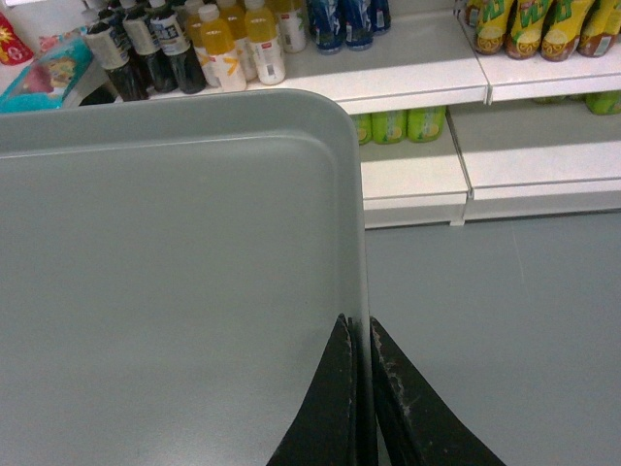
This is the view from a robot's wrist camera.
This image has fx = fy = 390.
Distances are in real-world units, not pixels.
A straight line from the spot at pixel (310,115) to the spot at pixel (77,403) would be 11.7 centimeters long.
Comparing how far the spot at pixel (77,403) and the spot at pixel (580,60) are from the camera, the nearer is the spot at pixel (77,403).
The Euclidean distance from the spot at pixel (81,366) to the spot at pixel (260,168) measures 8.7 centimeters.
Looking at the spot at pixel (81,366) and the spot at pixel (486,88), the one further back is the spot at pixel (486,88).
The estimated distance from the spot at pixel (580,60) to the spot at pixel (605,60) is 4.6 centimeters.
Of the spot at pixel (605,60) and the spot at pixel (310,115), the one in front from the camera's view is the spot at pixel (310,115).
